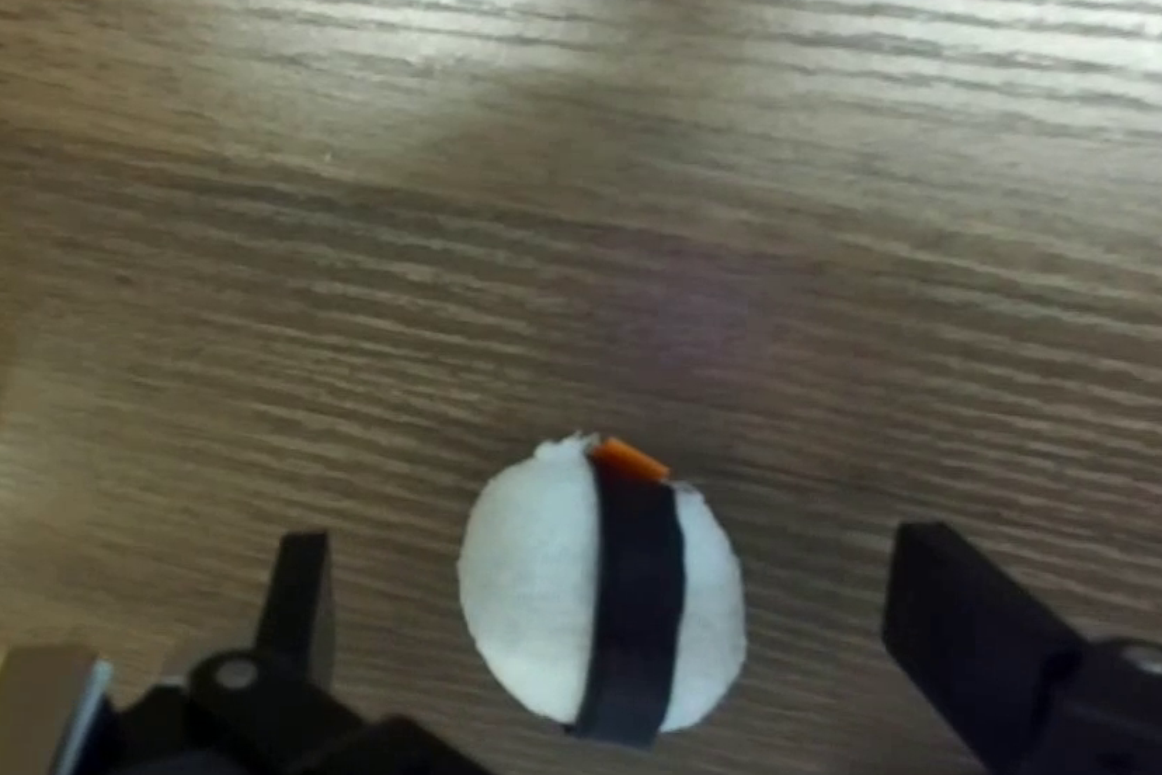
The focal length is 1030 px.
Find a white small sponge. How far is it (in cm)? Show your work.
Pixel: (529, 584)
Opposite edges: (516, 463), (692, 726)
Size in pixels = sqrt((692 - 516)^2 + (726 - 463)^2) = 316 px
Physical size ≈ 4.8 cm
Distance = focal length * physical size / size in pixels = 1030 * 4.8 / 316 = 15.6 cm
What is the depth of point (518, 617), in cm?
15.5
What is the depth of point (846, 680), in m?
0.180
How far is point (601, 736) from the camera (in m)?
0.156
